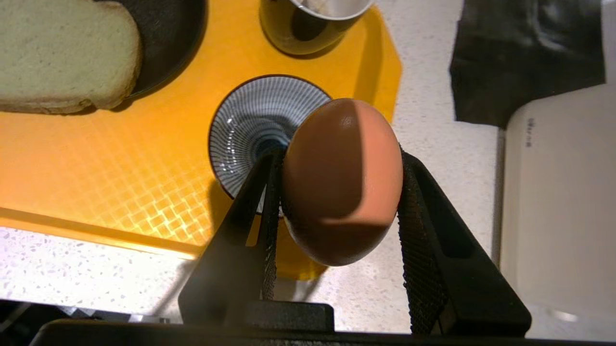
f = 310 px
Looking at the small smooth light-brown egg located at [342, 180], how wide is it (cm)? 4.2cm.
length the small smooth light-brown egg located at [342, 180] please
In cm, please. 6.1cm.
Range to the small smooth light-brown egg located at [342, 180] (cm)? 9.9cm.
